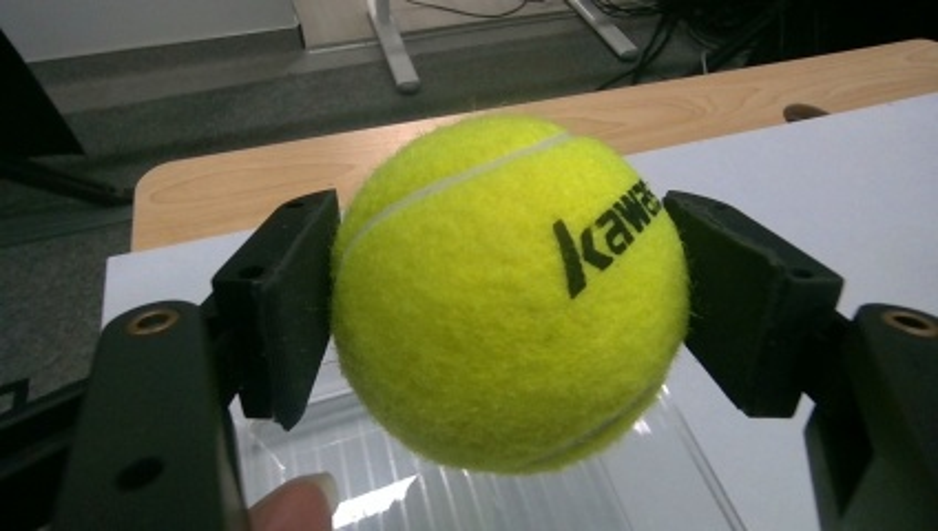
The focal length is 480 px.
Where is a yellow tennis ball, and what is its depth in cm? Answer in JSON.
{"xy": [509, 293], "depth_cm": 7.6}
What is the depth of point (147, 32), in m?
1.498
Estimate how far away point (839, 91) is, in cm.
46.4
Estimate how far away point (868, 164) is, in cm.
36.6
